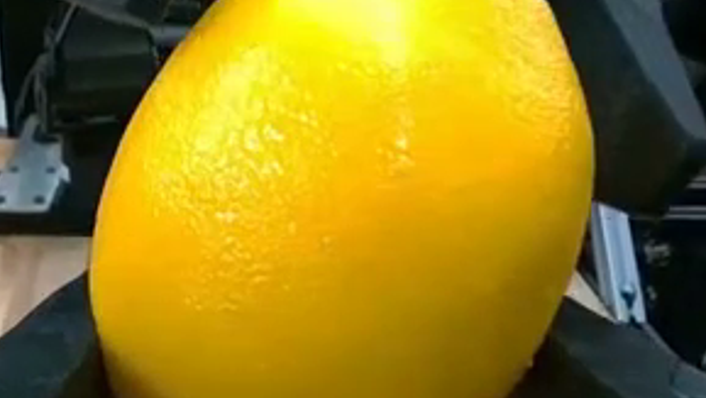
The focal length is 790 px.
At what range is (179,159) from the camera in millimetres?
74

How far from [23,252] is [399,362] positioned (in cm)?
54.2

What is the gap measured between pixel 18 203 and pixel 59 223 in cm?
3.6

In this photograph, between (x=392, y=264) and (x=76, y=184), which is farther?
(x=76, y=184)

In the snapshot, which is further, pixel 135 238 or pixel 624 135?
pixel 624 135

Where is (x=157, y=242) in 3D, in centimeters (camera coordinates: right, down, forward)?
(-1.9, 0.4, 7.4)

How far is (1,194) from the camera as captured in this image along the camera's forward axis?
0.582 meters

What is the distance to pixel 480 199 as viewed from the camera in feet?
0.238

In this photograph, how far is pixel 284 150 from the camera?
2.81 inches

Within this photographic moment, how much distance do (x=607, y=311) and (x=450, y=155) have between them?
53.9 cm

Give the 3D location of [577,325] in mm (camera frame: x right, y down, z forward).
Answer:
(23, 13, 89)

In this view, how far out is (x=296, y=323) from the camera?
72 mm

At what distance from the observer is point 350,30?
0.074 m

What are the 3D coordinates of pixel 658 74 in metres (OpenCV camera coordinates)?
(0.039, -0.016, 0.109)

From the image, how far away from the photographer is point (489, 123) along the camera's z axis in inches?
2.90

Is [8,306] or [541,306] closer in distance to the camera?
[541,306]

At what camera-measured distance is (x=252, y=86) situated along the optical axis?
2.89 inches

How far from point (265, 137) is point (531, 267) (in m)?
0.027

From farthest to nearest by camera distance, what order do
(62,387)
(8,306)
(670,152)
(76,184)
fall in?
(76,184) → (8,306) → (670,152) → (62,387)

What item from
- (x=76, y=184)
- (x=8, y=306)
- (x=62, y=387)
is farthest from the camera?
(x=76, y=184)

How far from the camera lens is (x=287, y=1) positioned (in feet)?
0.253
